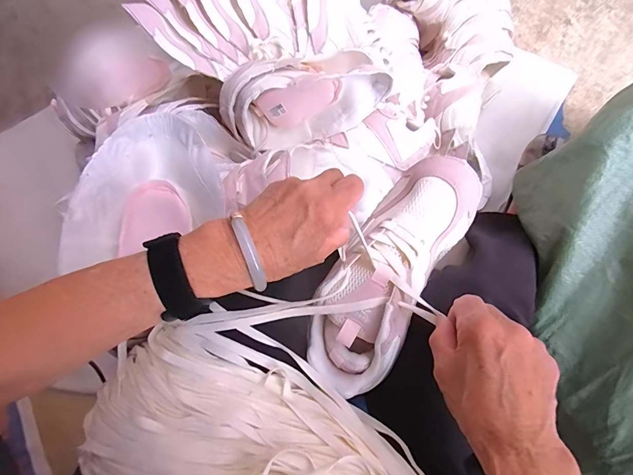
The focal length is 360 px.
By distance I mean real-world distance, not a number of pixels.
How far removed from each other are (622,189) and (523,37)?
1.982 feet

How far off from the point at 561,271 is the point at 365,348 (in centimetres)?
30.8

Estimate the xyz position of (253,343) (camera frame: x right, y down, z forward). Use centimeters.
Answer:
(-6.0, 10.1, 34.8)

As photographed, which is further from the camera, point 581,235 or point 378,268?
point 581,235

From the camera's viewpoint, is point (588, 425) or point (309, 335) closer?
point (309, 335)

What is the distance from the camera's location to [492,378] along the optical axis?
0.772 ft

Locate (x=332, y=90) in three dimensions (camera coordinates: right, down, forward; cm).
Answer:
(2.4, -22.1, 54.8)

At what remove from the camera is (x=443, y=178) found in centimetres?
34.0

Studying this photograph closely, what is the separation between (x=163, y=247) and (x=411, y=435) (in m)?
0.27

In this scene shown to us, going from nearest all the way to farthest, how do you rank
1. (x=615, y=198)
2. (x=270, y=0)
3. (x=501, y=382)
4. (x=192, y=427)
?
(x=501, y=382) → (x=192, y=427) → (x=615, y=198) → (x=270, y=0)

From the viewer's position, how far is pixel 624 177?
0.47 meters

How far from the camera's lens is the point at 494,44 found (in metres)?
0.71

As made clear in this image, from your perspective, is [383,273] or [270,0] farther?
[270,0]

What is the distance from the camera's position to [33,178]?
0.84 meters

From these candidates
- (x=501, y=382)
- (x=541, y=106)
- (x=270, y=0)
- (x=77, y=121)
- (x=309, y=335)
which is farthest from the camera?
(x=541, y=106)

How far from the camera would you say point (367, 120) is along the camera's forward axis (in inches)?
22.42

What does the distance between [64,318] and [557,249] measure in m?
0.55

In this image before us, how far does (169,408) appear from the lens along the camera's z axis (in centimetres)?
32.2

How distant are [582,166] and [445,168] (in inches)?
10.81

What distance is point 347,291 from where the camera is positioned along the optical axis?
13.51 inches

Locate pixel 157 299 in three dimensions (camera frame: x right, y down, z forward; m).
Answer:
(-0.108, 0.043, 0.248)

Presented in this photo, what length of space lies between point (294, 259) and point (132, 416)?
0.699 feet

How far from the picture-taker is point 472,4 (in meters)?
0.71
